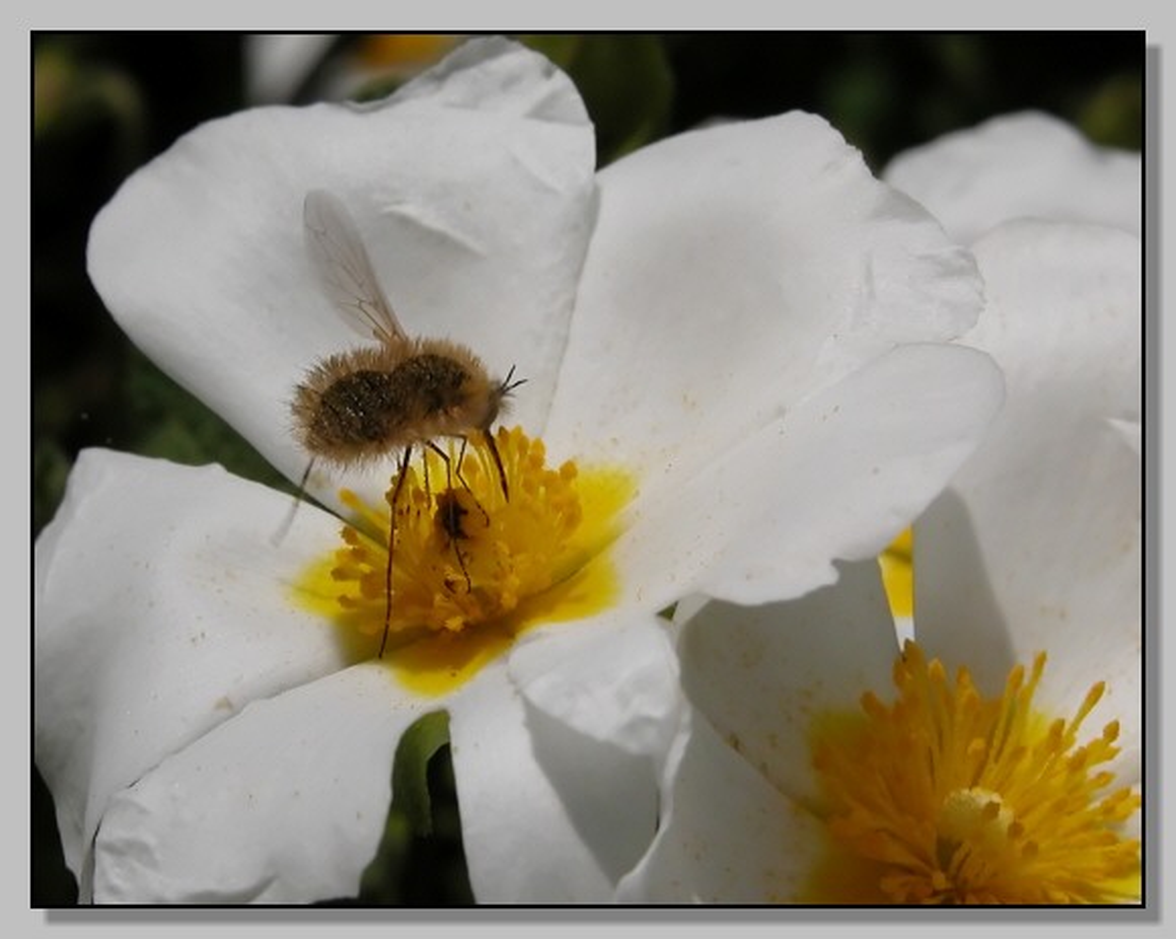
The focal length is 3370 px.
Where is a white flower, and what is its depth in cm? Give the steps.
Location: (627, 374)
Endpoints: (51, 787), (870, 179)
Size in the image = sqrt((870 - 51)^2 + (787 - 179)^2) = 1020 px
True size ≈ 4.7 cm
Distance = focal length * true size / size in the image = 3370 * 4.7 / 1020 = 15.5 cm
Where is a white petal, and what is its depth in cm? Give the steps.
Location: (414, 211)
Endpoints: (110, 309), (593, 167)
Size in the image = sqrt((593 - 110)^2 + (309 - 167)^2) = 503 px
True size ≈ 2.4 cm
Distance = focal length * true size / size in the image = 3370 * 2.4 / 503 = 16.1 cm
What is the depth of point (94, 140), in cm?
20.1
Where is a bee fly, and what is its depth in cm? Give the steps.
Location: (384, 374)
Endpoints: (315, 191), (384, 645)
Size in the image = sqrt((384 - 315)^2 + (645 - 191)^2) = 459 px
True size ≈ 2.1 cm
Distance = focal length * true size / size in the image = 3370 * 2.1 / 459 = 15.4 cm
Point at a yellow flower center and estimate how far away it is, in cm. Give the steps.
Location: (970, 800)
Endpoints: (820, 775), (1124, 820)
Size in the image = sqrt((1124 - 820)^2 + (820 - 775)^2) = 307 px
True size ≈ 1.4 cm
Distance = focal length * true size / size in the image = 3370 * 1.4 / 307 = 15.4 cm
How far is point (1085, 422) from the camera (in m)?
0.153
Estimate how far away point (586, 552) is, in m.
0.156
